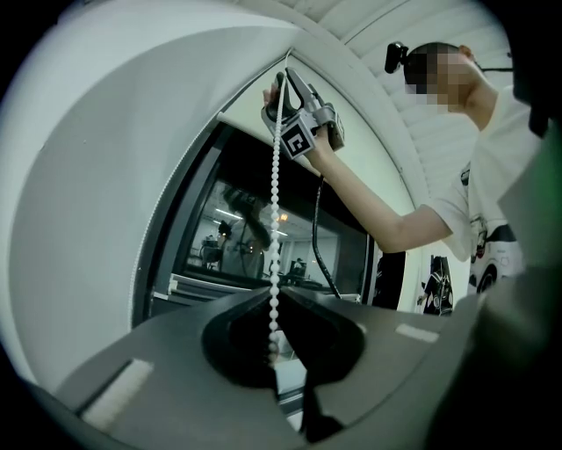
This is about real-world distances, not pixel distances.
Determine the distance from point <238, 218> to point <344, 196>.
~0.242 metres
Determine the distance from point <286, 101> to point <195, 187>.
~0.258 metres
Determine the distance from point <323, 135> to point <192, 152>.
~0.275 metres
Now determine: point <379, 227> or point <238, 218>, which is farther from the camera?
point <238, 218>
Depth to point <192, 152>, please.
~0.240 metres
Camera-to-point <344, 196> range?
~0.250 metres
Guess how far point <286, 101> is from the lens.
~0.217 metres
